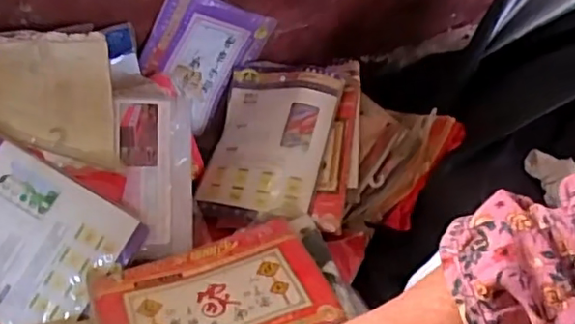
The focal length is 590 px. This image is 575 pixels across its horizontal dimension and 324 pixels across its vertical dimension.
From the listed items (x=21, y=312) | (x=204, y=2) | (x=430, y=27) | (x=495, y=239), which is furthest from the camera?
(x=430, y=27)

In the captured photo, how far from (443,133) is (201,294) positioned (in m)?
0.416

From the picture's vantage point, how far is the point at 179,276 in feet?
2.594

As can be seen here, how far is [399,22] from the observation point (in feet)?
4.029

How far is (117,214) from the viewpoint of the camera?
817 millimetres

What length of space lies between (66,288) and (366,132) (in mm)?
519

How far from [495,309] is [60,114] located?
2.199ft

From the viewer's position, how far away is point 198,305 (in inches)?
29.65

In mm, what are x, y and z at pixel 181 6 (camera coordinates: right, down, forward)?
(-167, -244, 911)

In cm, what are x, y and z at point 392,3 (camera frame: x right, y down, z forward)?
(21.4, -32.2, 118.8)

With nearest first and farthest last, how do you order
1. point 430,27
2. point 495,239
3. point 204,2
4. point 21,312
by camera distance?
point 495,239 < point 21,312 < point 204,2 < point 430,27

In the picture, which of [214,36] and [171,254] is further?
[214,36]

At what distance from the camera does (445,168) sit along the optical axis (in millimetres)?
797

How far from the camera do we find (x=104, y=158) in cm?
83.0

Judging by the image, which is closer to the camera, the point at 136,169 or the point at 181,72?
the point at 136,169

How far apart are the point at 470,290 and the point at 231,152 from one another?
2.372 feet

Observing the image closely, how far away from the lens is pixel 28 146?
81.4cm

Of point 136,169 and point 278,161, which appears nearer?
point 136,169

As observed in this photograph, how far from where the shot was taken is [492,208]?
331 mm

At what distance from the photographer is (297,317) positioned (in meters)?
0.721

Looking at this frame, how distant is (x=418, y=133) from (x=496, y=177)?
0.180 m

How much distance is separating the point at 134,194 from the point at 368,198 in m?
0.352

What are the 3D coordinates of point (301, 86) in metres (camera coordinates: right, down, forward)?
(0.022, -0.127, 0.985)
